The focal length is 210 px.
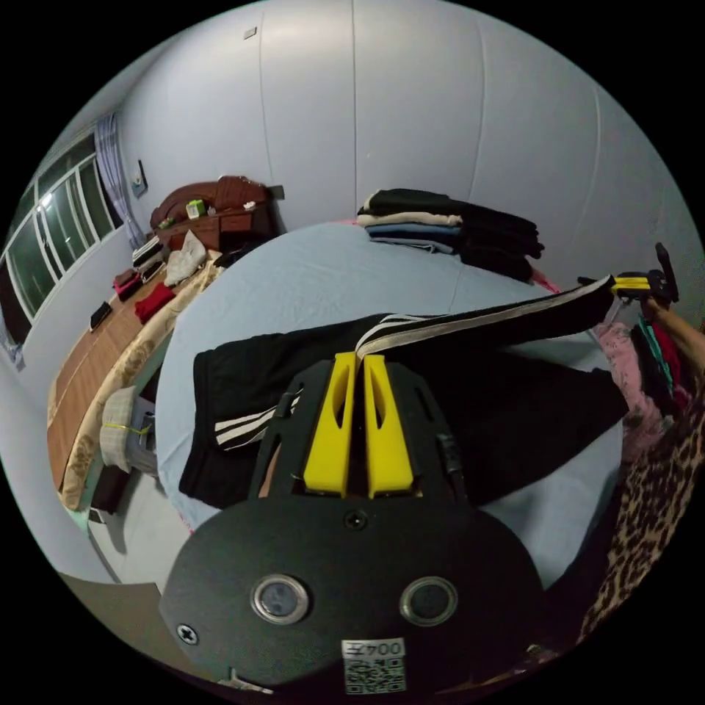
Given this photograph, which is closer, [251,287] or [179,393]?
[179,393]

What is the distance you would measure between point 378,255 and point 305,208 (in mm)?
856

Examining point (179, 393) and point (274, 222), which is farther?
point (274, 222)

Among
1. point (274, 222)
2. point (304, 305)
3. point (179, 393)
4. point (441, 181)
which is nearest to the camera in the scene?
point (179, 393)

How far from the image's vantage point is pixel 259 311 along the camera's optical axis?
49.2 centimetres

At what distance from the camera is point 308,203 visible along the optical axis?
106.3 cm

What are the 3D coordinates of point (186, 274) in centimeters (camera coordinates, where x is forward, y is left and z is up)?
(117.3, 130.2, 65.4)

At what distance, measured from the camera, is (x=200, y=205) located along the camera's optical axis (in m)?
1.101

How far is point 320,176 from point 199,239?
45.22 inches

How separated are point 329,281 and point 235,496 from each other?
0.548 metres

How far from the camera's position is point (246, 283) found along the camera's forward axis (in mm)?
577

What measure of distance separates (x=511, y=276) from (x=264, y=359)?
2.806 feet

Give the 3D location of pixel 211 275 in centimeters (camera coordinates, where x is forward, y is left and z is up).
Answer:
(116.6, 101.6, 59.6)

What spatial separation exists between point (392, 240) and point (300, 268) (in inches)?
14.32

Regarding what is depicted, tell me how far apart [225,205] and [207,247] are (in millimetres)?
363

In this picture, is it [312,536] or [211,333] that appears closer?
[312,536]

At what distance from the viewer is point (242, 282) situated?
582 millimetres

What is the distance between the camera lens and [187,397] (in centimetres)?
34.6

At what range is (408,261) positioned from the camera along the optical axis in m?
0.634

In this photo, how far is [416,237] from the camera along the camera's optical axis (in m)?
0.666

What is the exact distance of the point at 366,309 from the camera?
0.487 m

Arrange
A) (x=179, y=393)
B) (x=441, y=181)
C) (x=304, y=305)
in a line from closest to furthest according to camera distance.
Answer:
(x=179, y=393) < (x=304, y=305) < (x=441, y=181)

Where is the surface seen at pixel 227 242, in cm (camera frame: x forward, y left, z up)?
(121.7, 96.8, 87.6)
